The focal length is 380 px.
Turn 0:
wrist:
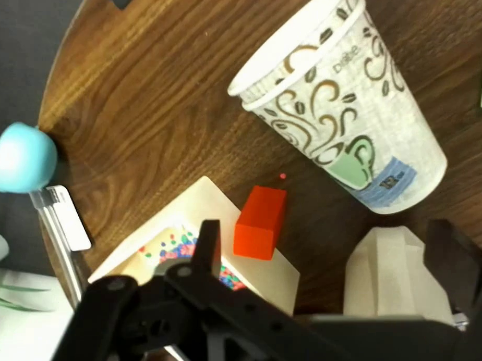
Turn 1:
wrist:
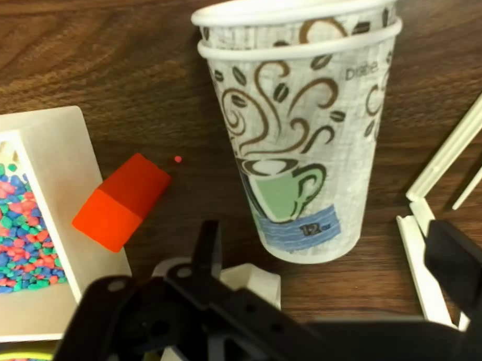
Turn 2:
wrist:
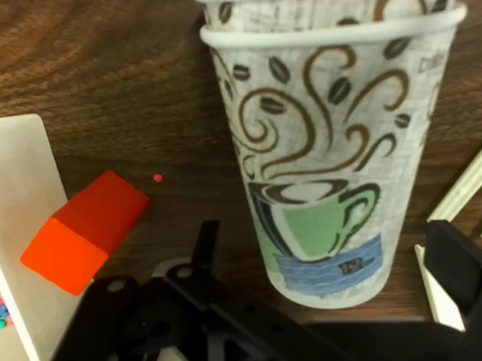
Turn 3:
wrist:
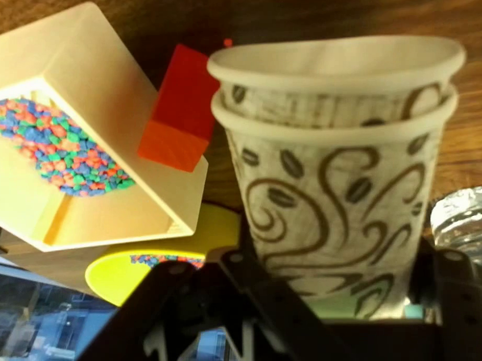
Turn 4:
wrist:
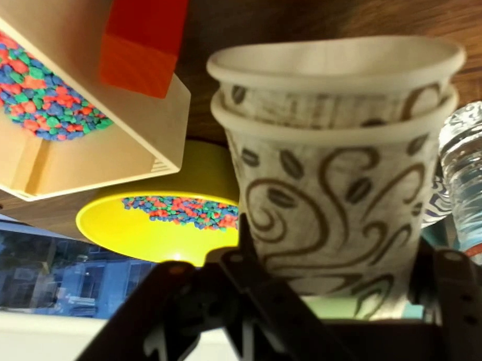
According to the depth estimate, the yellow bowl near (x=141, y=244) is 39.4 cm from the camera.
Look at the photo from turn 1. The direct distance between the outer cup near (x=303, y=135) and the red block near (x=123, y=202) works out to 10.2 cm.
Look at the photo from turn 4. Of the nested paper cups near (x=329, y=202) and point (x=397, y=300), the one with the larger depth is point (x=397, y=300).
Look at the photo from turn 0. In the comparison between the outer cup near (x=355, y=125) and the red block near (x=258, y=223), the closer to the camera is the outer cup.
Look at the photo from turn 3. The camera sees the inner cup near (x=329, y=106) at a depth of 8.8 cm.
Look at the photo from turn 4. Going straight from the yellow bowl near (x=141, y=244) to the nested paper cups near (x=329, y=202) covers 32.4 cm.
